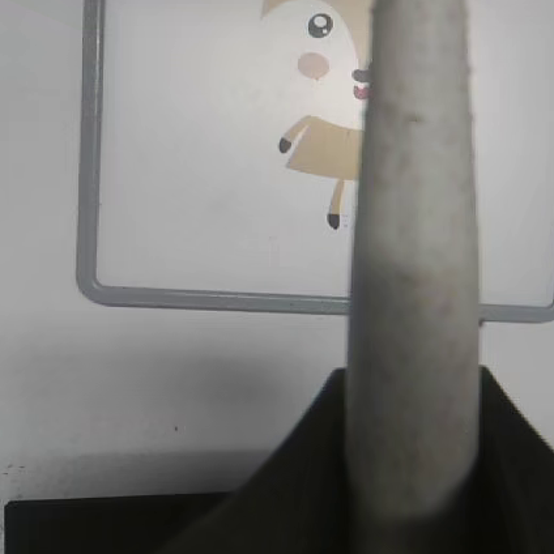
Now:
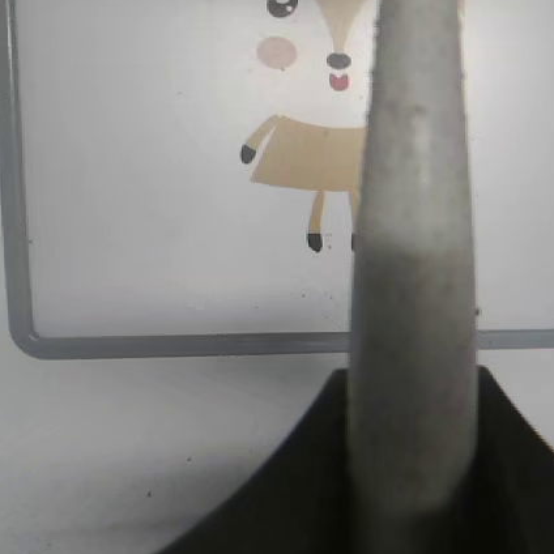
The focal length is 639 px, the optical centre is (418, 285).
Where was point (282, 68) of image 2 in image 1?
[317, 78]
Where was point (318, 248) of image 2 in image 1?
[336, 226]
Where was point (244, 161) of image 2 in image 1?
[282, 150]
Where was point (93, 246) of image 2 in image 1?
[150, 212]
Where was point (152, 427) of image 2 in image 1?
[184, 370]
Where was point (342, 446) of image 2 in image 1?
on the gripper
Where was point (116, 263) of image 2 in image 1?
[168, 227]
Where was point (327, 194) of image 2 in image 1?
[346, 182]
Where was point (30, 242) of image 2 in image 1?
[97, 205]
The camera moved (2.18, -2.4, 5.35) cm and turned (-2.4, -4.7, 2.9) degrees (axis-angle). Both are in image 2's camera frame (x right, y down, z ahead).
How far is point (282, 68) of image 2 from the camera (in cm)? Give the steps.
In image 1: (317, 78)
Lens distortion: small
Without the rotation = (317, 78) rotated by (2.4, 4.7, -2.9) degrees = (358, 54)
Parallax in x = 358 - 282 = 76 px
Pixels from centre = 358 - 418 = -60 px
Depth = (focal length * move right - pixels from centre * move ahead) / parallax = (639 * 2.18 - (-60) * 5.35) / 76 = (1393.02 - (-321)) / 76 = 1714.02 / 76 = 22.6 cm
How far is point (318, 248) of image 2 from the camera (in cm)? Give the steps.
In image 1: (336, 226)
Lens distortion: small
Without the rotation = (336, 226) rotated by (2.4, 4.7, -2.9) degrees = (385, 202)
Parallax in x = 385 - 318 = 67 px
Pixels from centre = 385 - 418 = -33 px
Depth = (focal length * move right - pixels from centre * move ahead) / parallax = (639 * 2.18 - (-33) * 5.35) / 67 = (1393.02 - (-176.55)) / 67 = 1569.57 / 67 = 23.4 cm
